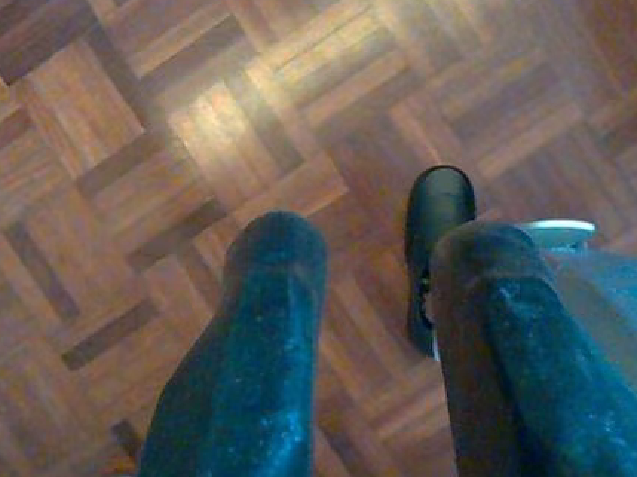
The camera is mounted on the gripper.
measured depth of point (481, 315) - 7cm
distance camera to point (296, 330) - 7cm
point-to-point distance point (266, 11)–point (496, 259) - 60cm
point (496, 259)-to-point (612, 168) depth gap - 54cm
